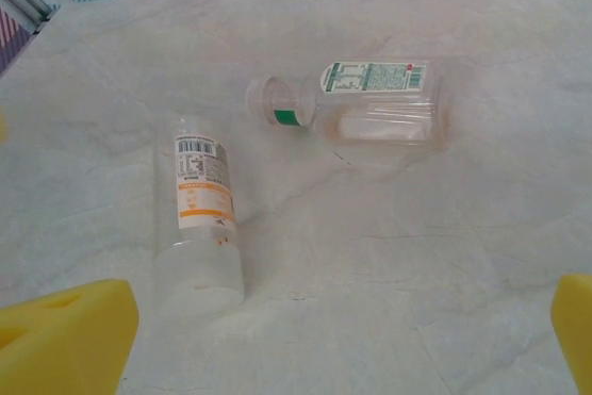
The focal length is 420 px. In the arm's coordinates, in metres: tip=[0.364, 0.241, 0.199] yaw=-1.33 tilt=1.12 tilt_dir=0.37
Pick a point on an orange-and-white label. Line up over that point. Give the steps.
Orange-and-white label: at (202, 203)
Spot straight below the gripper: (425, 393)
Gap right in the picture ~ -0.133 m
Gap up in the picture ~ 0.112 m
Picture right, in the arm's axes = (cos(yaw), sin(yaw)) = (cos(-1.33), sin(-1.33)) = (0.238, -0.971)
Picture up, in the arm's axes = (-sin(yaw), cos(yaw)) = (0.971, 0.238)
Move = gap right * picture right + gap up * picture up = -0.133 * (0.238, -0.971) + 0.112 * (0.971, 0.238) = (0.077, 0.156) m
Goal = tip + move = (0.364, 0.241) + (0.077, 0.156) = (0.441, 0.397) m
Length of the move = sqrt(0.077**2 + 0.156**2) = 0.174 m
Lined up already (within 0.02 m)? 0.174 >= 0.02, so no
